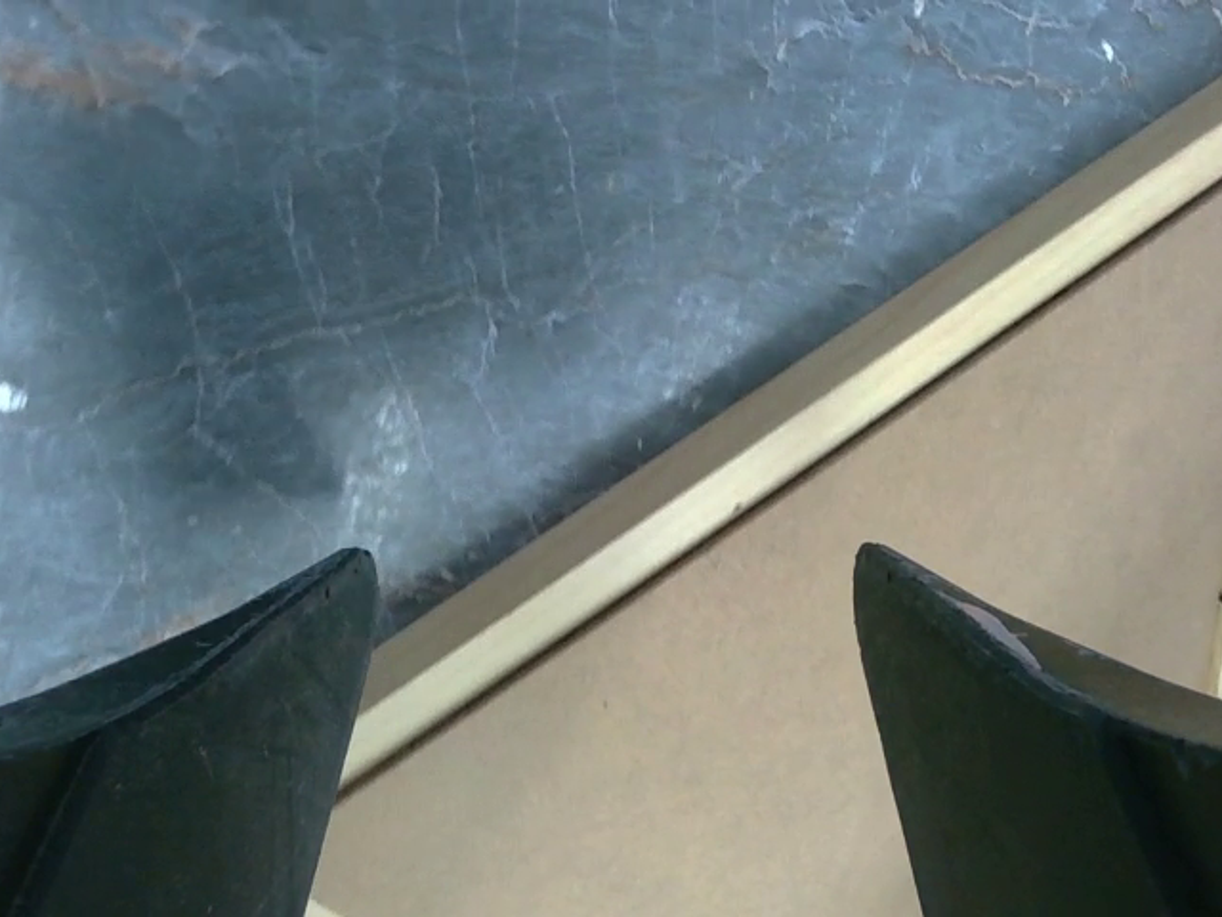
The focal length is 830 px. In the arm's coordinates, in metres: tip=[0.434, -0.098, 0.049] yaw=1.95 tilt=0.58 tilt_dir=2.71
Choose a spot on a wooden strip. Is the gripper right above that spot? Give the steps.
Wooden strip: at (640, 526)
Where the gripper would land: (541, 478)
Error right in the picture ≈ 0.018 m
Error up in the picture ≈ -0.011 m
Picture right, in the arm's axes = (cos(yaw), sin(yaw)) = (cos(1.95), sin(1.95)) = (-0.370, 0.929)
Picture up, in the arm's axes = (-sin(yaw), cos(yaw)) = (-0.929, -0.370)
Move = error right × picture right + error up × picture up = 0.018 × (-0.370, 0.929) + (-0.011) × (-0.929, -0.370) = (0.004, 0.021) m
Target = tip + move = (0.434, -0.098) + (0.004, 0.021) = (0.438, -0.077) m
Length of the move = √(0.004² + 0.021²) = 0.021 m
Lined up (within 0.02 m)? 0.021 ≥ 0.02, so no
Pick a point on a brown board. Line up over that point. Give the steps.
Brown board: at (657, 782)
Where the gripper would land: (541, 478)
Error right in the picture ≈ 0.029 m
Error up in the picture ≈ -0.105 m
Picture right, in the arm's axes = (cos(yaw), sin(yaw)) = (cos(1.95), sin(1.95)) = (-0.370, 0.929)
Picture up, in the arm's axes = (-sin(yaw), cos(yaw)) = (-0.929, -0.370)
Move = error right × picture right + error up × picture up = 0.029 × (-0.370, 0.929) + (-0.105) × (-0.929, -0.370) = (0.087, 0.066) m
Target = tip + move = (0.434, -0.098) + (0.087, 0.066) = (0.521, -0.032) m
Length of the move = √(0.087² + 0.066²) = 0.109 m
Lined up before moving (within 0.02 m)? 0.109 ≥ 0.02, so no
